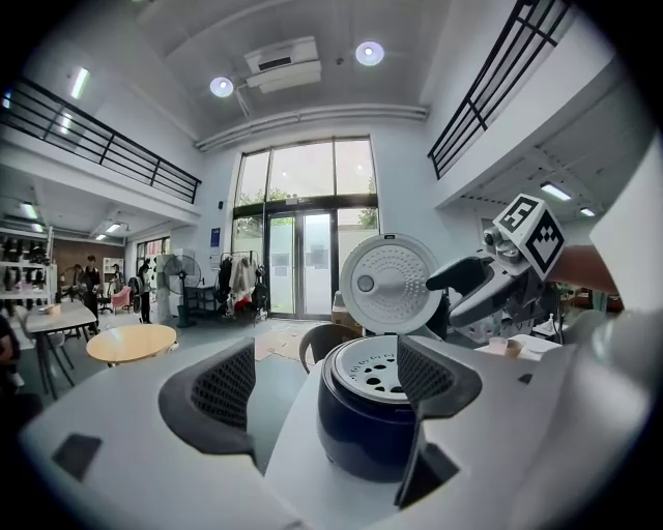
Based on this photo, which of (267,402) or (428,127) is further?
(428,127)

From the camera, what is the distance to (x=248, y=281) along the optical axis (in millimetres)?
3811

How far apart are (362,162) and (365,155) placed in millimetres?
269

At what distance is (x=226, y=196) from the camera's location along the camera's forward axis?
4.33 metres

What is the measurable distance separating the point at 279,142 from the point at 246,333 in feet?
19.30

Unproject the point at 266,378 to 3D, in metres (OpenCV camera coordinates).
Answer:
(-0.841, 1.511, 1.704)

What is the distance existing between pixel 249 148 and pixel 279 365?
657.1 cm

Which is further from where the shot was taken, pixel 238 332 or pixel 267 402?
pixel 238 332

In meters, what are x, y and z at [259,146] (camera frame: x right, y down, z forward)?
(-2.552, -4.125, 4.594)

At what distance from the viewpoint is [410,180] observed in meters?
3.76

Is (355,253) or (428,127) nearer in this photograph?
(355,253)

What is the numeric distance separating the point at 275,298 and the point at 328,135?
17.649 ft

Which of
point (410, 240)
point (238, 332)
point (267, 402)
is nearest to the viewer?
point (410, 240)

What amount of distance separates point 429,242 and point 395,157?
2.59m

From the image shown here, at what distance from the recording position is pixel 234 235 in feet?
15.09

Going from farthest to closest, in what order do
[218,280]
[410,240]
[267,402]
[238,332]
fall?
[218,280], [238,332], [267,402], [410,240]

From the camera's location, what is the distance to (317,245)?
4227 mm

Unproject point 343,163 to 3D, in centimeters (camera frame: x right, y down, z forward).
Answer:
(36.0, -303.0, 434.9)

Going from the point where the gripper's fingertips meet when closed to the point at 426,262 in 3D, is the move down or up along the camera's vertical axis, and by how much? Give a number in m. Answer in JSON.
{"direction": "up", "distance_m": 0.054}

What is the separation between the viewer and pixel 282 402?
4.355 ft

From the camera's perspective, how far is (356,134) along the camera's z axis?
425.2 centimetres

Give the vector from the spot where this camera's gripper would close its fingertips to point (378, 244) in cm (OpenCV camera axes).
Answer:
(14.5, -11.1, 39.1)

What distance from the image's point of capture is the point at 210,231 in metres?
4.31

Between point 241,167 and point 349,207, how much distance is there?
13.896 ft

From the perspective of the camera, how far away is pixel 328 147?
444.8 cm

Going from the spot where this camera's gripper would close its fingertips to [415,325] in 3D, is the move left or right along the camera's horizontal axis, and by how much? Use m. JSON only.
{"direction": "right", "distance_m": 0.249}

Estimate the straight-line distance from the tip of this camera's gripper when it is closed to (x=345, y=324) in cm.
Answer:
307.6
